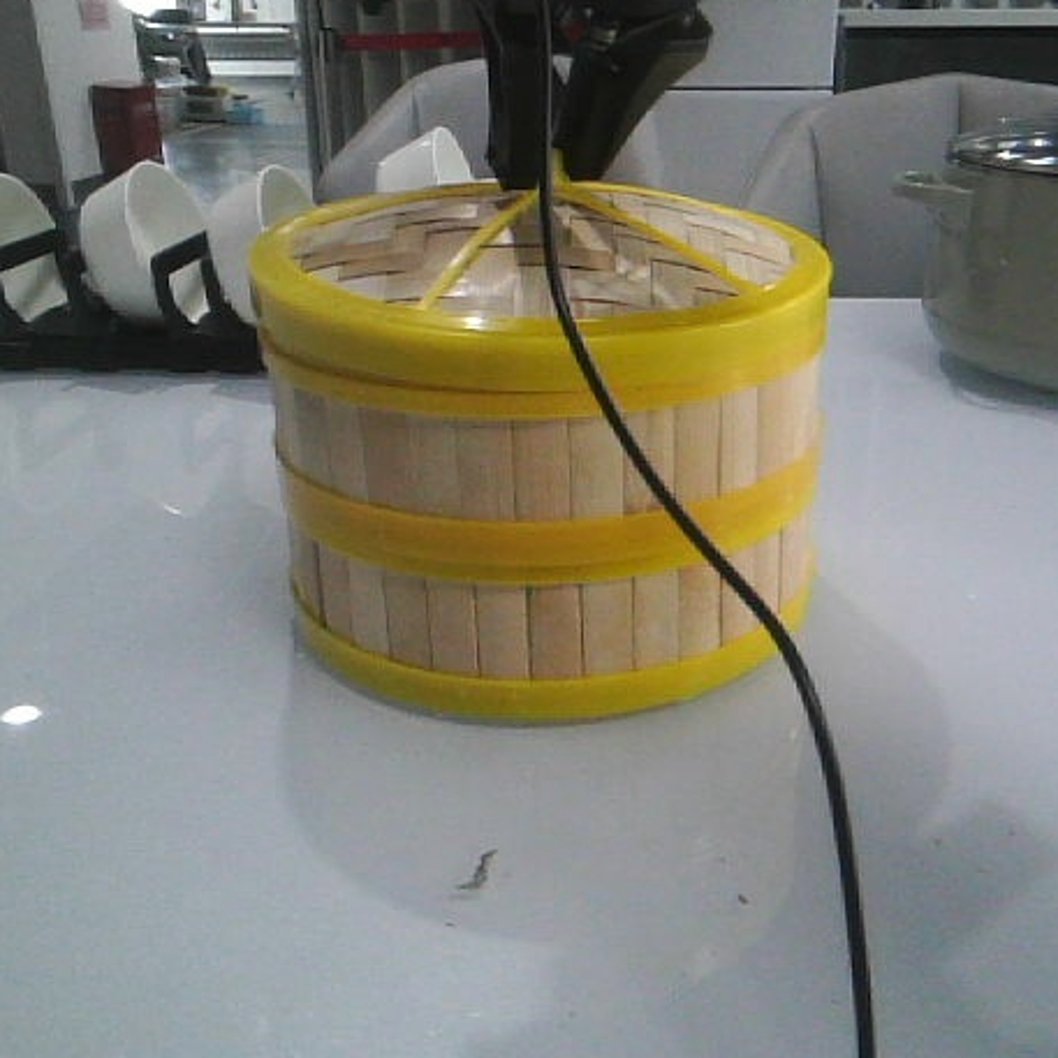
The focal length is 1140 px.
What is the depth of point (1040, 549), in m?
0.531
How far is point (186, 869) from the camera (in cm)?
33.9
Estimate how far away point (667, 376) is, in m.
0.362
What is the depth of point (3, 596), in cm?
49.3
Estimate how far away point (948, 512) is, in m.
0.568
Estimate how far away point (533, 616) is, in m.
0.386
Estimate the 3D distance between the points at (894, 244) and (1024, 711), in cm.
75.8
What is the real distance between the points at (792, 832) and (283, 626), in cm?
23.2
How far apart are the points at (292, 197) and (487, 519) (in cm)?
52.9
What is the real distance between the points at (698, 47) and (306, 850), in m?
0.288
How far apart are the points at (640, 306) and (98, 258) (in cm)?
53.6
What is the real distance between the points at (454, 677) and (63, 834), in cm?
13.0
